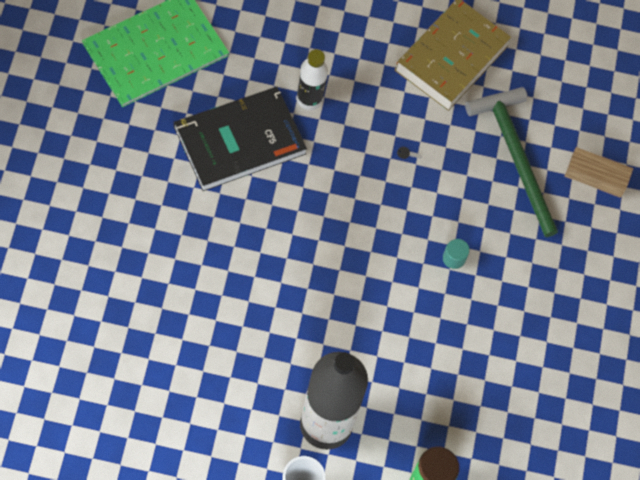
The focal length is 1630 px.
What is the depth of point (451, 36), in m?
2.99
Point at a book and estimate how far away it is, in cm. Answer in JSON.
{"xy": [452, 54], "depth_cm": 297.4}
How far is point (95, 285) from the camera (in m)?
2.77
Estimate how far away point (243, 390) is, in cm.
271.7
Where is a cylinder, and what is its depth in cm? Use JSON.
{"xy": [456, 254], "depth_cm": 280.6}
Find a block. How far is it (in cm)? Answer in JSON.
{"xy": [598, 172], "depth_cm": 290.1}
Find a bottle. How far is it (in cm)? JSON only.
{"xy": [333, 400], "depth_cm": 247.0}
